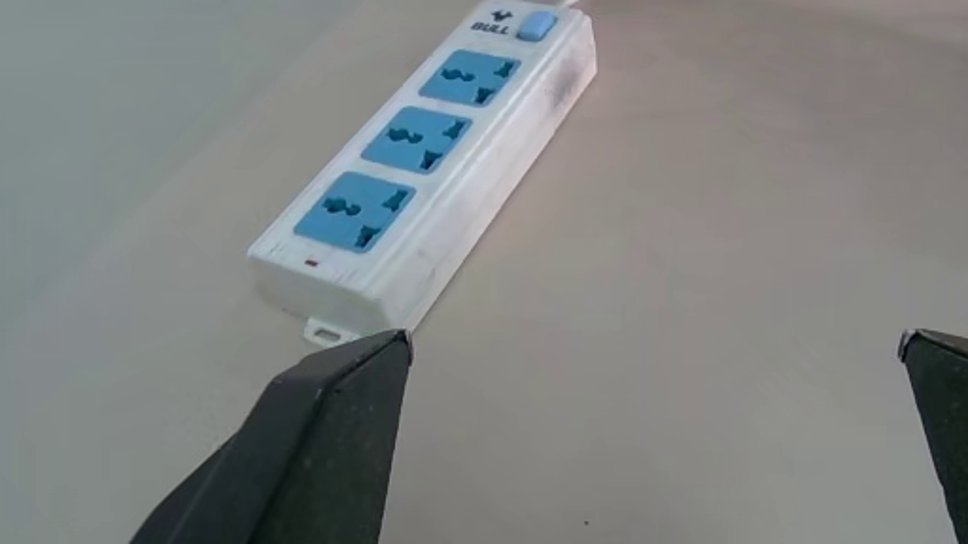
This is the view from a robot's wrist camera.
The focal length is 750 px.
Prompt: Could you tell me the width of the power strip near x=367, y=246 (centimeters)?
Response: 6.2 cm, roughly.

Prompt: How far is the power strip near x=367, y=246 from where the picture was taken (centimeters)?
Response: I'd estimate 25.2 cm.

